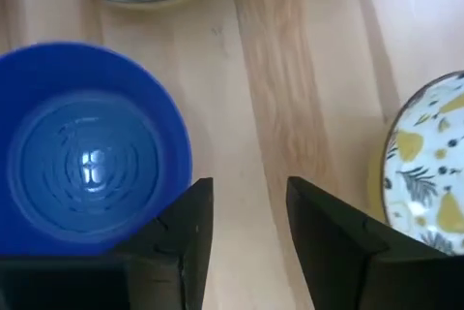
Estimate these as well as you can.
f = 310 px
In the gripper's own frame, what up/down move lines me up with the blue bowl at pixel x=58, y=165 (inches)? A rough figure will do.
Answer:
Down: 1 inch.
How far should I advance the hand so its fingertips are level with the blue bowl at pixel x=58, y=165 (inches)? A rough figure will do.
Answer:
Approx. 3 inches.
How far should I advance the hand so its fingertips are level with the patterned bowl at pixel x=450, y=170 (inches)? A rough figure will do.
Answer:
Approx. 4 inches.
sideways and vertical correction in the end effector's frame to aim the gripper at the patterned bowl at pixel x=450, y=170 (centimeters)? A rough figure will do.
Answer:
Right: 14 centimeters / down: 3 centimeters.
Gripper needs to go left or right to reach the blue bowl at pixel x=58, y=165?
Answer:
Left.
